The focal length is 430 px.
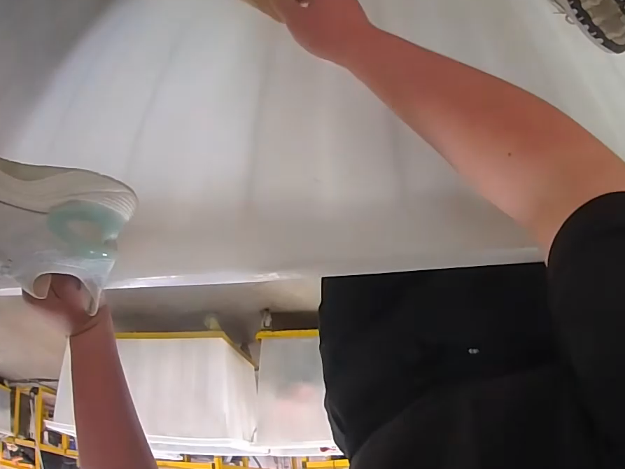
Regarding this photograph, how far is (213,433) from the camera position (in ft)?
7.071

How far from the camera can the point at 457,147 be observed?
1.054 ft

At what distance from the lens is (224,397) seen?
2311 millimetres

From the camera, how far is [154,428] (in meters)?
2.392

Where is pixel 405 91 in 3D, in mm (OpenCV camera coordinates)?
(73, -122, 346)

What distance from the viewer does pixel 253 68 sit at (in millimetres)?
517

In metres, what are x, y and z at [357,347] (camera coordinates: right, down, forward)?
(0.052, 0.140, 0.521)

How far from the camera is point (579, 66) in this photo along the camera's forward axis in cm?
52.6

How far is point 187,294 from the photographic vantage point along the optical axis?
2659 mm

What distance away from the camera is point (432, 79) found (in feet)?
1.073

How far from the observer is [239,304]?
2621 mm

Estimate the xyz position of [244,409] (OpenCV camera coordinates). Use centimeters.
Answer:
(-51.0, 110.3, 263.9)
